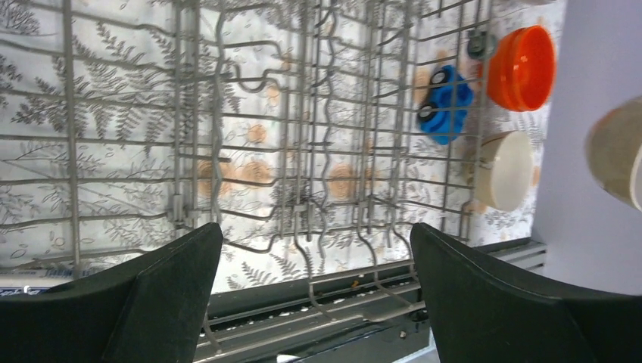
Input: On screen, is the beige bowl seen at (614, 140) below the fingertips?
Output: No.
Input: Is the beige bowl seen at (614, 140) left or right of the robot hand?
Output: Confirmed: right.
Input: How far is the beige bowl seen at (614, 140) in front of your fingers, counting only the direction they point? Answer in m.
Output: 0.137 meters ahead.
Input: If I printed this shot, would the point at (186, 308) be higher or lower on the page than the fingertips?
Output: In the shot, the point at (186, 308) appears lower than the fingertips.
